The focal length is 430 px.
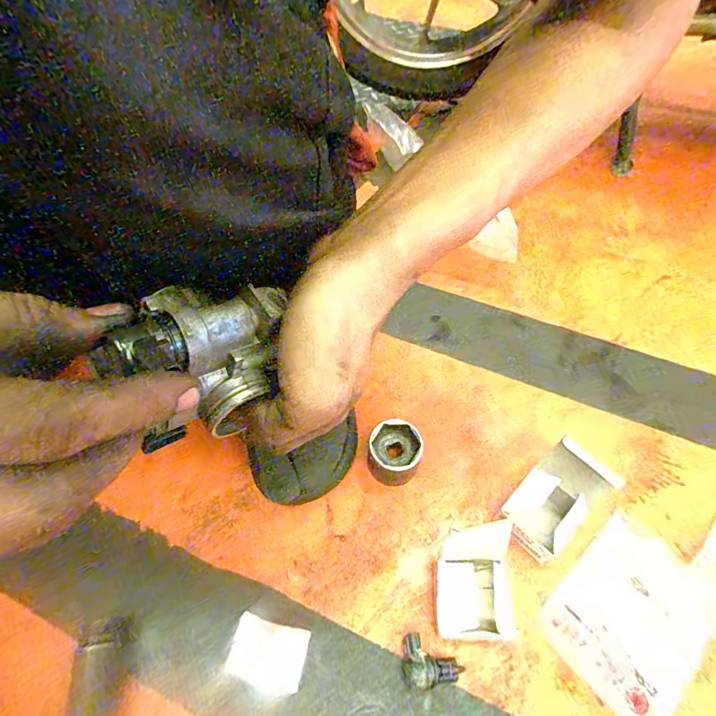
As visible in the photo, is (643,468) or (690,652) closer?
(690,652)

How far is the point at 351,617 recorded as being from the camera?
0.37 metres

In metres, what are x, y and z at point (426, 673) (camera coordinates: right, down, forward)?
(0.053, 0.243, 0.327)

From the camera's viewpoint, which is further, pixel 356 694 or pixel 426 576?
pixel 426 576

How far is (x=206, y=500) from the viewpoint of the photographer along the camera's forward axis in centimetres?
41.9

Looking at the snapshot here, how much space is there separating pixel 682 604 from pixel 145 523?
484 mm

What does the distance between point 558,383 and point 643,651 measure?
0.26 m

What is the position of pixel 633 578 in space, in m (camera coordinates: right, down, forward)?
(0.246, 0.197, 0.380)

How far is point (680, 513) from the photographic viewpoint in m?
0.41

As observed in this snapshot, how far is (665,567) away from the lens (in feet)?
1.24

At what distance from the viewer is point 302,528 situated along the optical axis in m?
0.41

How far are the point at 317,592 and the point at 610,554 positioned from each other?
0.883ft

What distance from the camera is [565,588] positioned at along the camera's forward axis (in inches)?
14.73

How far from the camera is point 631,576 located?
1.247 feet

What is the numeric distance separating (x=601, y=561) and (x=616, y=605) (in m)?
0.04

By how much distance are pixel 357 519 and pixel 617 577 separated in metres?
0.24

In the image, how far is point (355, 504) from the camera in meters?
0.42

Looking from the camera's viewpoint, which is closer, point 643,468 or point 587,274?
point 643,468

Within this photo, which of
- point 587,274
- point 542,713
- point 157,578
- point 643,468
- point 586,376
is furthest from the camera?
point 587,274

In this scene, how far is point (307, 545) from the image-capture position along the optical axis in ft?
1.30

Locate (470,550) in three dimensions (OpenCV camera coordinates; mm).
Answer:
(96, 164, 362)

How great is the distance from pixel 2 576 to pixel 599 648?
1.691 ft

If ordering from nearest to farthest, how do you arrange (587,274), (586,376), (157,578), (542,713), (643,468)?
1. (542,713)
2. (157,578)
3. (643,468)
4. (586,376)
5. (587,274)
